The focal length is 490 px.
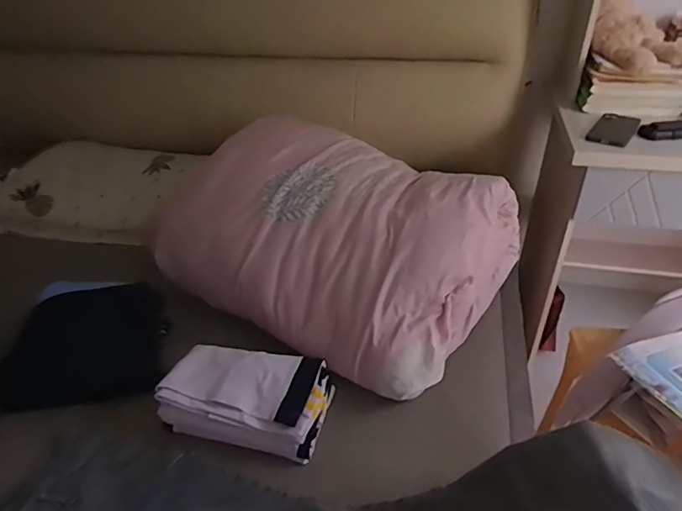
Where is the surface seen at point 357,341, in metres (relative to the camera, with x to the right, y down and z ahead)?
(0.028, 0.144, 0.813)

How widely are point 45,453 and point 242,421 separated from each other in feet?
1.069

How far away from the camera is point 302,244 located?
35.75 inches

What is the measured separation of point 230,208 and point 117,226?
48.0 cm

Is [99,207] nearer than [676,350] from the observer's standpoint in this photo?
No

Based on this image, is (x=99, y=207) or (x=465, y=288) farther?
(x=99, y=207)

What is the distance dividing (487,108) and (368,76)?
36.9 cm

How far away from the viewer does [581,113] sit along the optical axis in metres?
1.182

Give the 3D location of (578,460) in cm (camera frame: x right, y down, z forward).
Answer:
(24.0, 20.8, 49.4)

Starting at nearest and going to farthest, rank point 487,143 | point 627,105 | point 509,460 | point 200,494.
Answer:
point 509,460 < point 200,494 < point 627,105 < point 487,143

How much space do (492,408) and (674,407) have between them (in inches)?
10.28

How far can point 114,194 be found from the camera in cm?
130.6

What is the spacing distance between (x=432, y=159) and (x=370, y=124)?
0.228 meters

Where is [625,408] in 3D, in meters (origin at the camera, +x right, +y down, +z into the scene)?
(0.479, 0.257, 0.821)

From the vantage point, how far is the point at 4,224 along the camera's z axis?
1359 mm

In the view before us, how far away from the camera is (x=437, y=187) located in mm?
940

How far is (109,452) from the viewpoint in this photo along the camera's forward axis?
0.771m

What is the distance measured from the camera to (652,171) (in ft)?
3.273

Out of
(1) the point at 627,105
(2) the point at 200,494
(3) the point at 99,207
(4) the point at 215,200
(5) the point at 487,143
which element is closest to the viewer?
(2) the point at 200,494

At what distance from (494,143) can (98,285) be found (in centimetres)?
116.0

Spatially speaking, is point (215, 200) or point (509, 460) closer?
point (509, 460)

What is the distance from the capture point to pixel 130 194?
1.305m

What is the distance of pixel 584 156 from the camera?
101.0cm
